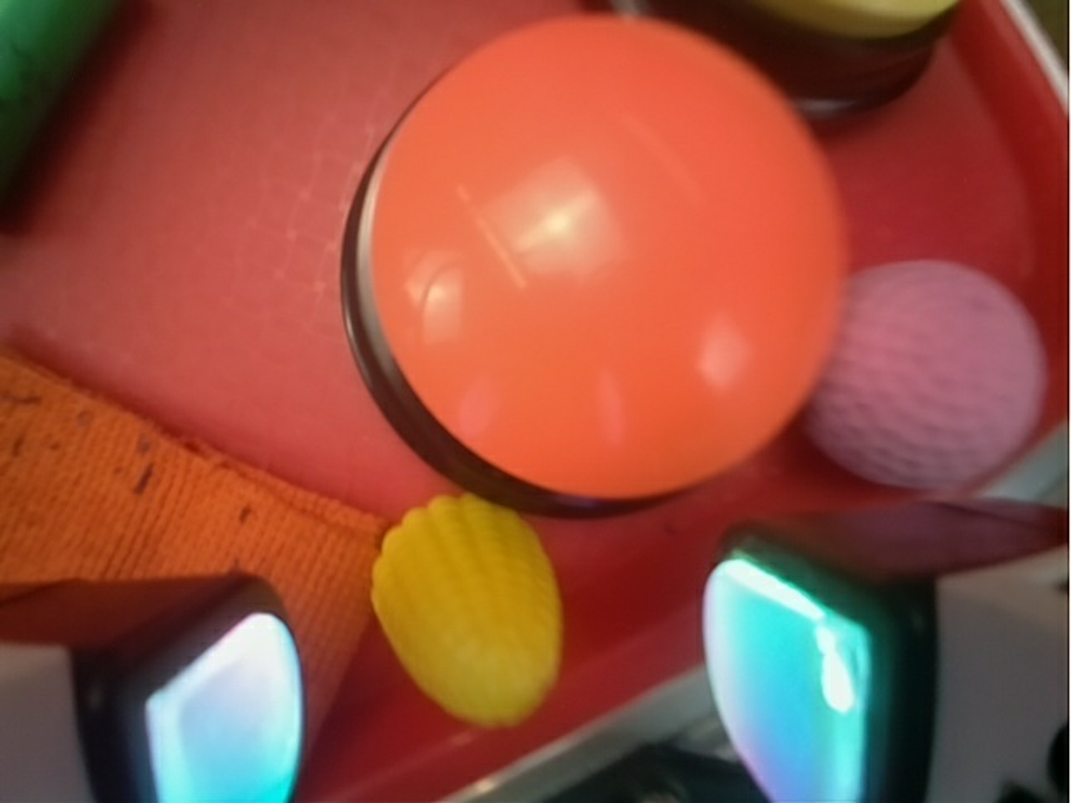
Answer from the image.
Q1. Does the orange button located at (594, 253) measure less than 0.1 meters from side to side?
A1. yep

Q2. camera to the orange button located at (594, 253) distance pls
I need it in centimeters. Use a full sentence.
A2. Along the camera's viewing axis, the orange button located at (594, 253) is 7.5 centimeters out.

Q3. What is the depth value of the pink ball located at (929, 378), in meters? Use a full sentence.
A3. The camera sees the pink ball located at (929, 378) at a depth of 0.079 meters.

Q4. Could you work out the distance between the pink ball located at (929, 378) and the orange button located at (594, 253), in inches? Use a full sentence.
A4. Measured point to point, the pink ball located at (929, 378) and the orange button located at (594, 253) are 2.1 inches apart.

